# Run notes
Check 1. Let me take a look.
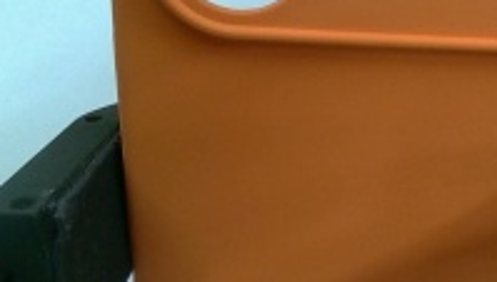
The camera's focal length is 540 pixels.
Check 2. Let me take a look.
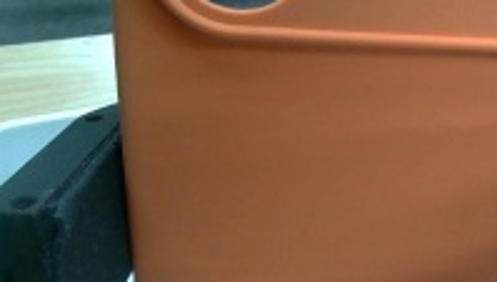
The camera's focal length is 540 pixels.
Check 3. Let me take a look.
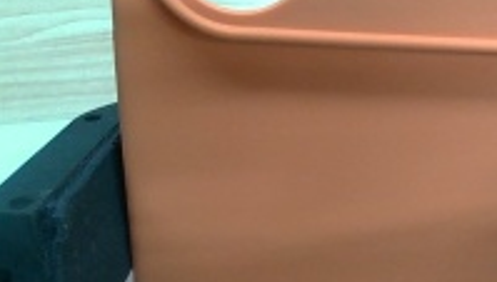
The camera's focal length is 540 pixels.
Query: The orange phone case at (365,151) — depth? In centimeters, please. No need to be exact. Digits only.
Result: 8
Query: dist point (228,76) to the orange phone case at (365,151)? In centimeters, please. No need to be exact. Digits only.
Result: 2
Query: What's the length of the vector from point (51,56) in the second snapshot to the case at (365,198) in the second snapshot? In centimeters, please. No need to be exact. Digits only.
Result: 37
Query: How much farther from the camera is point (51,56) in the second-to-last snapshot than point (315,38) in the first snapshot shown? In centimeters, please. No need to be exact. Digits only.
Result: 34
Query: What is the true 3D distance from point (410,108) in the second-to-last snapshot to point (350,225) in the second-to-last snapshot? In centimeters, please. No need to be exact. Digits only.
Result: 2
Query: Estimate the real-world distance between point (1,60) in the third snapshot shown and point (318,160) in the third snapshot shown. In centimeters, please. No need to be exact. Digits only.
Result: 23
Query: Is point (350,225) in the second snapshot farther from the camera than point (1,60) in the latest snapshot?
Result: No.
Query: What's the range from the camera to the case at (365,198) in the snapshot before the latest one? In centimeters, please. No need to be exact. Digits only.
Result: 8
